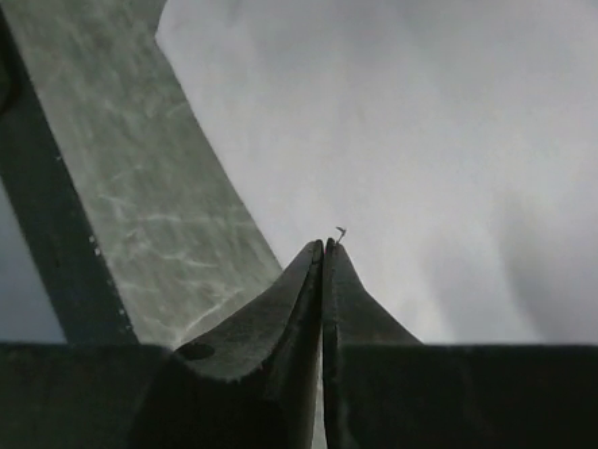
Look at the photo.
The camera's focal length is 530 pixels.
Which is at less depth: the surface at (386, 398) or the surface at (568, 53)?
surface at (386, 398)
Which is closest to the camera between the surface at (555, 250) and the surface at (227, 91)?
surface at (555, 250)
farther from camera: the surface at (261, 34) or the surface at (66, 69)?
surface at (66, 69)
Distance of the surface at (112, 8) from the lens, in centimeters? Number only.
35
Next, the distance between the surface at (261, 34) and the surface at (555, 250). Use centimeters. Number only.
18
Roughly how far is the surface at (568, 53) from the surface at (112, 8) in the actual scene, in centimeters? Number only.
29
